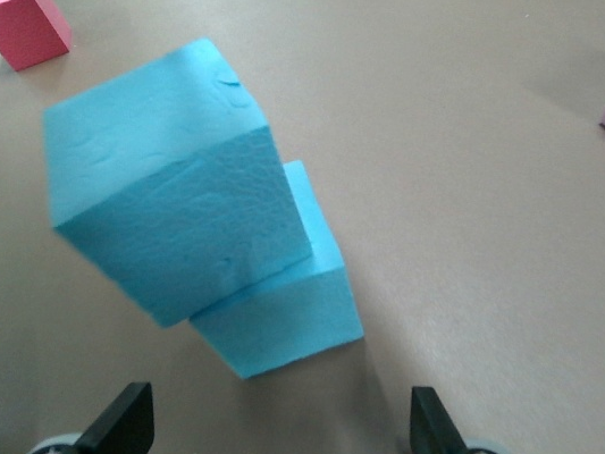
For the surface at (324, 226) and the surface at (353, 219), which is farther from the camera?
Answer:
The surface at (353, 219).
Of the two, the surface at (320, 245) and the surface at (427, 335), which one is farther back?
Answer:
The surface at (427, 335).
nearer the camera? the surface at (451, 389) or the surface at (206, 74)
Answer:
The surface at (206, 74).
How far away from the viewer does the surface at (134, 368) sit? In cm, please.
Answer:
21.3 cm.
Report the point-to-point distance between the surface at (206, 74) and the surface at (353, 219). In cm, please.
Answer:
13.4 cm.
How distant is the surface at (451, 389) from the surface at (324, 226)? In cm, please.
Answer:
8.6 cm.
